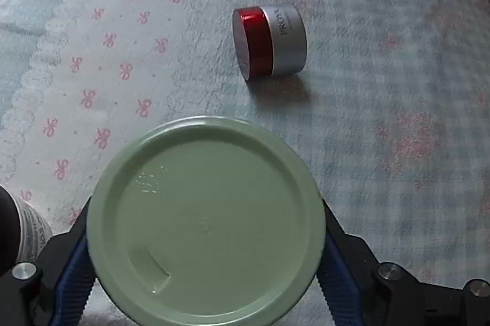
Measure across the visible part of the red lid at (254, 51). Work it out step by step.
Physical size ≈ 4.7 cm
Edges: (248, 7), (258, 76)
Size in the image = √((258 - 248)² + (76 - 7)²) = 70 px
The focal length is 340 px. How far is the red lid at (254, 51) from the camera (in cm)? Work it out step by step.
Distance = focal length · physical size / size in the image = 340 · 4.7 / 70 = 22.8 cm
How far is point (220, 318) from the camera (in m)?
0.073
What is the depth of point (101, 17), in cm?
29.5
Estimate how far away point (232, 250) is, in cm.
8.1
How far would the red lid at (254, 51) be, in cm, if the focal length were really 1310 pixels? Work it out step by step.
Distance = focal length · physical size / size in the image = 1310 · 4.7 / 70 = 88.0 cm
